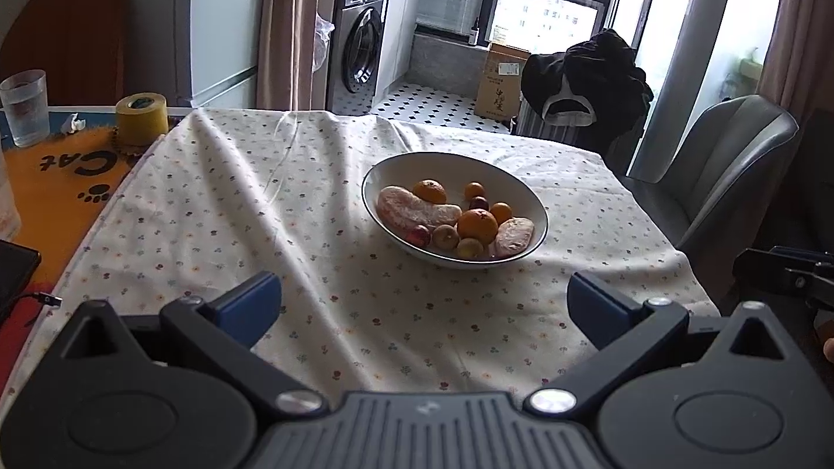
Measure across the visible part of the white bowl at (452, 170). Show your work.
Actual span: about 20.7 cm
Edges: (361, 189), (547, 233)
Span in the image = sqrt((547 - 361)^2 + (233 - 189)^2) = 191 px
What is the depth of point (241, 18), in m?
1.154
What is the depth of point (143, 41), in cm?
96.1
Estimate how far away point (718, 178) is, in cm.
110.4
